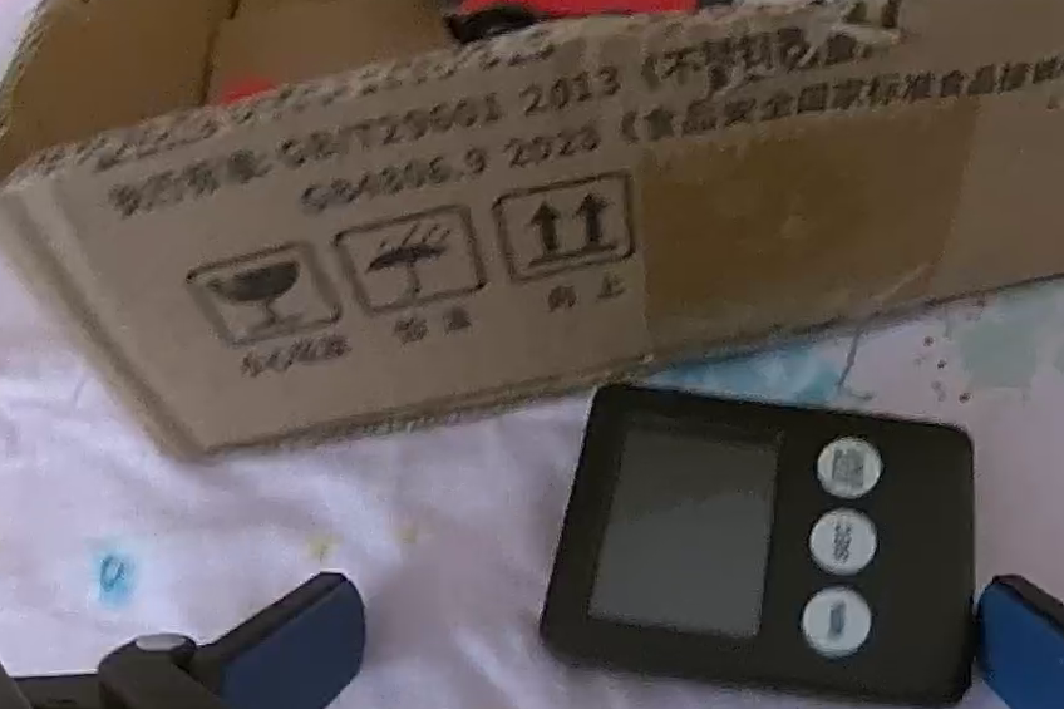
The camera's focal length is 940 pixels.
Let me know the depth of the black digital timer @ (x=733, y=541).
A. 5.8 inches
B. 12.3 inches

A

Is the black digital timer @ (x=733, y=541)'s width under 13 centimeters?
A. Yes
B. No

A

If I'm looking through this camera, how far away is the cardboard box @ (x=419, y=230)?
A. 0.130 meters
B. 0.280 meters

A

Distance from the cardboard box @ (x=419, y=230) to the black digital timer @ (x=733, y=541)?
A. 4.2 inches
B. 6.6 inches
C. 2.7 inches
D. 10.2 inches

C

